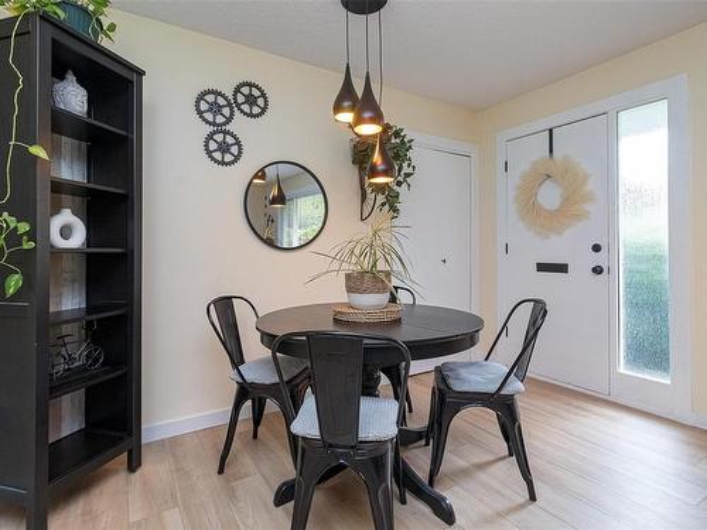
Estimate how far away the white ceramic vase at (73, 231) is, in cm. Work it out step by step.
Opposite edges: (68, 208), (68, 248)
Physical span ≈ 17.5 cm
Span in the image = 248 − 208 = 40 px
Focal length ≈ 400 px
Distance from the camera = focal length × physical span / span in the image = 400 × 17.5 / 40 = 175.0 cm
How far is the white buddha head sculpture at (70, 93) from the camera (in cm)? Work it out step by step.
Opposite edges: (70, 70), (70, 112)
Physical span ≈ 18.0 cm
Span in the image = 112 − 70 = 42 px
Distance from the camera = focal length × physical span / span in the image = 400 × 18.0 / 42 = 171.4 cm
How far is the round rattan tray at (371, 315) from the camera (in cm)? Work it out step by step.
Opposite edges: (332, 314), (402, 313)
Physical span ≈ 31.7 cm
Span in the image = √((402 − 332)² + (314 − 313)²) = 70 px
Distance from the camera = focal length × physical span / span in the image = 400 × 31.7 / 70 = 181.1 cm
